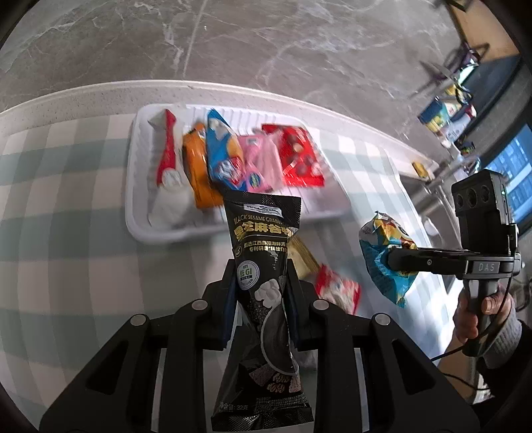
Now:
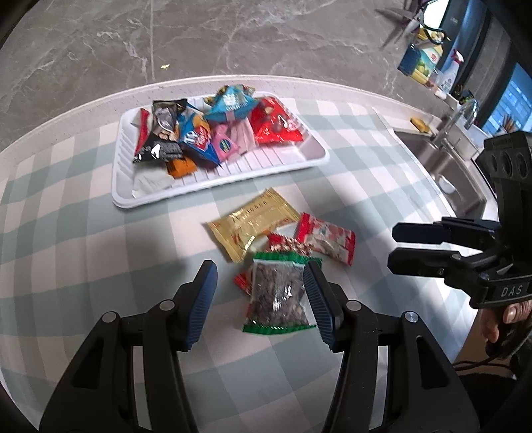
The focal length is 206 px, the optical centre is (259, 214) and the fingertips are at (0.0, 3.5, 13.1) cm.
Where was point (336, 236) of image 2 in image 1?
[347, 290]
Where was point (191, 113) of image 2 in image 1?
[224, 131]
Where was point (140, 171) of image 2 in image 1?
[161, 194]
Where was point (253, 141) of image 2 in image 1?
[281, 179]
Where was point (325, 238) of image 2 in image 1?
[339, 292]
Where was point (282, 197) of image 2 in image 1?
[304, 244]
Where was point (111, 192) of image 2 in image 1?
[124, 213]
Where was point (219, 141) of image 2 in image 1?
[249, 174]
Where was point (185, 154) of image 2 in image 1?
[214, 185]
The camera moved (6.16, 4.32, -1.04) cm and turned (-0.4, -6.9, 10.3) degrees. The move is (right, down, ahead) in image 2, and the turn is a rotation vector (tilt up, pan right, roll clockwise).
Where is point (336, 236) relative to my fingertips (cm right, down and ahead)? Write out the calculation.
Same point in image 1: (347, 290)
Lens distortion: too large to triangulate
Estimated depth ≈ 21.5 cm
Right of the camera ≈ 8.5 cm
Down from the camera ≈ 2.5 cm
From the fingertips = (right, down, depth) - fingertips = (8.5, 2.5, 21.5) - (0.0, 3.5, 13.1) = (8.5, -1.0, 8.4) cm
Would closing now pinch that exact spot? no
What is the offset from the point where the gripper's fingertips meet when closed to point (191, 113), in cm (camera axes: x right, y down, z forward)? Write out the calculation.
Same point in image 1: (224, 131)
Lens distortion: too large to triangulate
Estimated depth ≈ 24.0 cm
Right of the camera ≈ -9.2 cm
Down from the camera ≈ -13.4 cm
From the fingertips = (right, down, depth) - fingertips = (-9.2, -13.4, 24.0) - (0.0, 3.5, 13.1) = (-9.2, -16.9, 10.9) cm
Would closing now pinch that exact spot? no
